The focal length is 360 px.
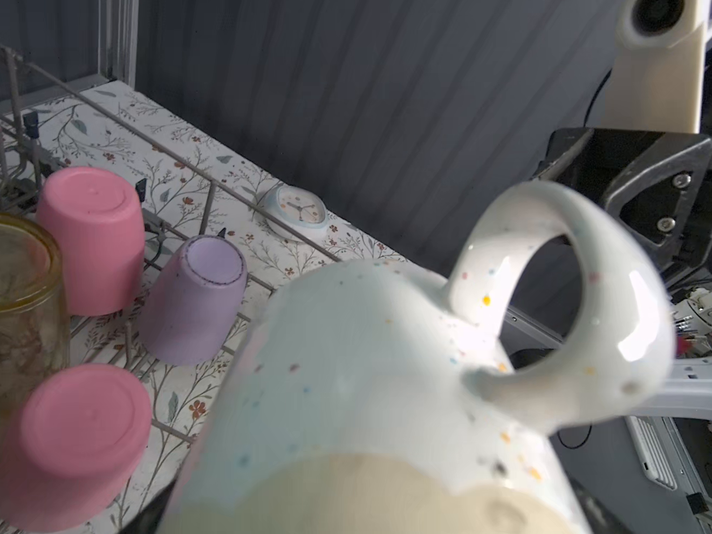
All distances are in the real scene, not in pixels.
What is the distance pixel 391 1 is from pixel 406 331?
0.58 m

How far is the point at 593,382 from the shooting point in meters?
0.05

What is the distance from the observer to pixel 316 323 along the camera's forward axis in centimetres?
8.1

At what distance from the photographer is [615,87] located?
214 millimetres

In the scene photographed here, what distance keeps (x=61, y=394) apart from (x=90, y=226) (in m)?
0.12

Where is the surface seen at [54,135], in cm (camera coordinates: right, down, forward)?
(-39.5, -16.1, 50.6)

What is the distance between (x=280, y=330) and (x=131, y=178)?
536 mm

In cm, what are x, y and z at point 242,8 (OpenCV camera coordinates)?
(-17.0, -36.5, 57.8)

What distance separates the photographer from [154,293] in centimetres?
31.1

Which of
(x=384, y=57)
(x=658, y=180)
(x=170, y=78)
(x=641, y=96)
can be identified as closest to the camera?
(x=658, y=180)

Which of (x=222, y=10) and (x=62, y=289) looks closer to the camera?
(x=62, y=289)

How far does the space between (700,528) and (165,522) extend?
910 millimetres

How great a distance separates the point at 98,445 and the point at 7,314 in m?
0.08

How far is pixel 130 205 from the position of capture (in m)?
0.30

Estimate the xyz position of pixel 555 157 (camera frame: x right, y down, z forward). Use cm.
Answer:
(11.3, -5.7, 20.2)

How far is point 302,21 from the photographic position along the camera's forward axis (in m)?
0.57

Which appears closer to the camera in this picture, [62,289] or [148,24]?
[62,289]

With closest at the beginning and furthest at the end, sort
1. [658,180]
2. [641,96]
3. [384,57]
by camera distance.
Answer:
[658,180]
[641,96]
[384,57]

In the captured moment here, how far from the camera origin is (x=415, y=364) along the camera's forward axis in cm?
6.8

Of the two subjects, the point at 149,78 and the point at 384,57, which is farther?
the point at 149,78

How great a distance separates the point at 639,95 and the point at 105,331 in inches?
18.57

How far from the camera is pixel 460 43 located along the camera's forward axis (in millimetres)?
529

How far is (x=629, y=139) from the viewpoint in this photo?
204 millimetres
